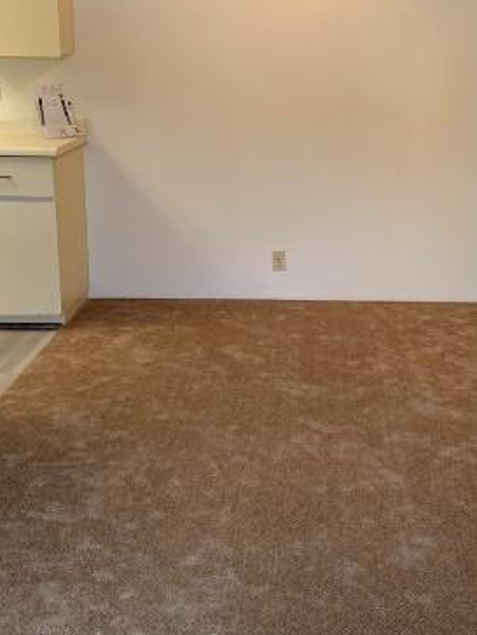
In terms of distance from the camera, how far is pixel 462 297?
16.9 feet

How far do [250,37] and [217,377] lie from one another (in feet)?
6.23

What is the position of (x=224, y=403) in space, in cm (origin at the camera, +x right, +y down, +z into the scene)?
(-5, 35, 382)

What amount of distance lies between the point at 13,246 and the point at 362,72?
200 cm

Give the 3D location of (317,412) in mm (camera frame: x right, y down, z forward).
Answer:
(314, 374, 3707)

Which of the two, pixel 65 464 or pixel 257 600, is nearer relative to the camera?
pixel 257 600

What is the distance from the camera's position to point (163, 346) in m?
4.52

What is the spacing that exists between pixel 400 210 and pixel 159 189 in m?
1.32

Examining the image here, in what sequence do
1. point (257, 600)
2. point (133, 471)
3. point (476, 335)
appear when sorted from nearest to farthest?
point (257, 600) < point (133, 471) < point (476, 335)

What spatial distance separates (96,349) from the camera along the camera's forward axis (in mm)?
4495

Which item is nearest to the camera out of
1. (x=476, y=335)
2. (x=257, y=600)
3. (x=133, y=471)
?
(x=257, y=600)

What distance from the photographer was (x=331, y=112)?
493 centimetres

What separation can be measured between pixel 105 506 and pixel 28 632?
648 millimetres

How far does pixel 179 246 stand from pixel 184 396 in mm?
1489

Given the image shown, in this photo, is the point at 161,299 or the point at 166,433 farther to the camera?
the point at 161,299

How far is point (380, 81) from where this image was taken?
4.86 m

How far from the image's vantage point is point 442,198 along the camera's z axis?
16.4 feet

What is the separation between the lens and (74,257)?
4.98 meters

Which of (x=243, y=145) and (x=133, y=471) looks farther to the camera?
(x=243, y=145)

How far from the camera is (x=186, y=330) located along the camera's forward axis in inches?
187

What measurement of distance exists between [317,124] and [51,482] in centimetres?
256

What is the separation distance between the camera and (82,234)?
515cm

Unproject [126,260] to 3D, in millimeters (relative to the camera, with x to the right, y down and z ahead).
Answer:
(-616, -321, 5266)
